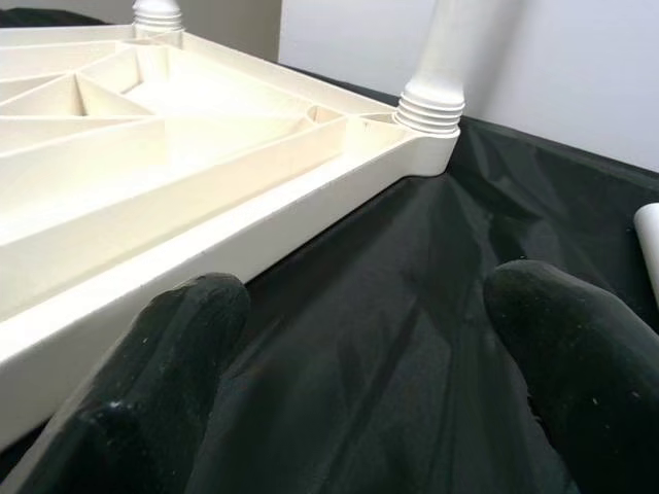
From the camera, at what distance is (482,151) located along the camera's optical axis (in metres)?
0.372

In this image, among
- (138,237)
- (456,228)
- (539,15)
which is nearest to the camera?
(138,237)

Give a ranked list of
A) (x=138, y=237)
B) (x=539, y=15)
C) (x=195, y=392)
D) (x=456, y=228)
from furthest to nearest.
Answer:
(x=539, y=15), (x=456, y=228), (x=138, y=237), (x=195, y=392)

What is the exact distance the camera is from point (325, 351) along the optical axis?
16.4 cm

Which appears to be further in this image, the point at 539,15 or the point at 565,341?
the point at 539,15

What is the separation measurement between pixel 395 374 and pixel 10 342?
0.123 metres

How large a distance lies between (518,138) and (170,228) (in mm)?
356

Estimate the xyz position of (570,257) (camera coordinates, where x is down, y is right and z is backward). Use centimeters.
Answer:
(1.0, 14.5, -24.8)

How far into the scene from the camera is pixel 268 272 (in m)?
0.198

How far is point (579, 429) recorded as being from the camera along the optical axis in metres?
0.067

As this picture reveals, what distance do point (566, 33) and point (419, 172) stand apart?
19.8 cm

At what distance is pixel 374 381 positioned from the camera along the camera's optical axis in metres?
0.156

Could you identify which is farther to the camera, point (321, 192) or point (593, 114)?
point (593, 114)

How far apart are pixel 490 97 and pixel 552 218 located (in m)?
0.170

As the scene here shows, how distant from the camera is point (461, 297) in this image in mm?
203

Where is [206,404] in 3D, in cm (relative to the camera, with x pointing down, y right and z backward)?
(2.9, -2.2, -7.4)

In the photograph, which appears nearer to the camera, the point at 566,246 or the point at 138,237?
the point at 138,237

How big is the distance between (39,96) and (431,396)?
11.96 inches

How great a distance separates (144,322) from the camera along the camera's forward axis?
0.071 m

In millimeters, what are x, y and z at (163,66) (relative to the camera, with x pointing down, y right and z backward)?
(-166, -157, -391)

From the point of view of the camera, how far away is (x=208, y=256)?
15.6cm

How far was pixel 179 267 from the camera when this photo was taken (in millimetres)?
143

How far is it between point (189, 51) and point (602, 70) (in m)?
0.378
